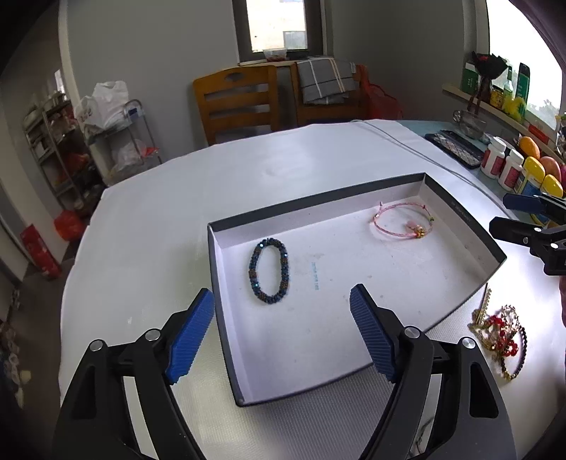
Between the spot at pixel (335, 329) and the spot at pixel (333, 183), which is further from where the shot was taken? That would be the spot at pixel (333, 183).
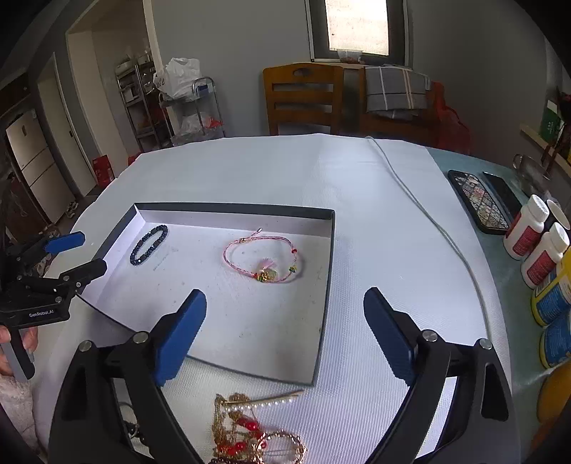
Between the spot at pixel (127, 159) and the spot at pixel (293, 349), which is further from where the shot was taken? That would be the spot at pixel (127, 159).
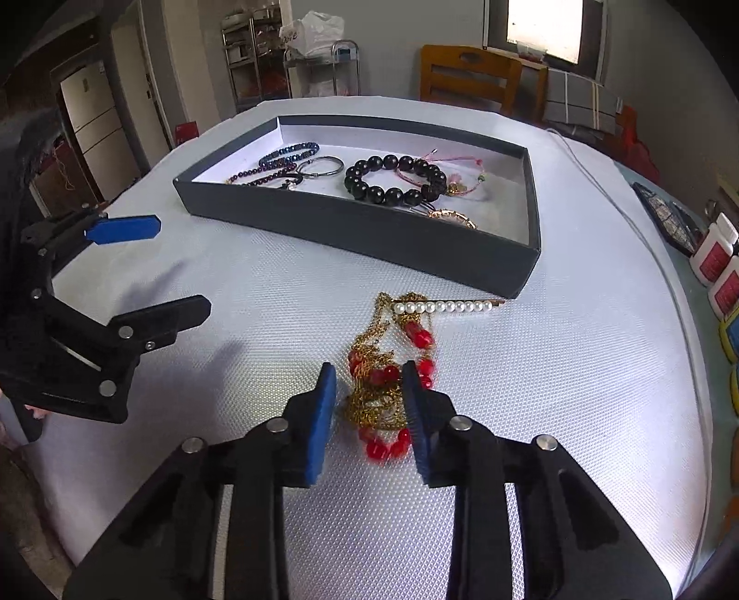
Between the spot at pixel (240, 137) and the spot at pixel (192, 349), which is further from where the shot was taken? That would be the spot at pixel (240, 137).
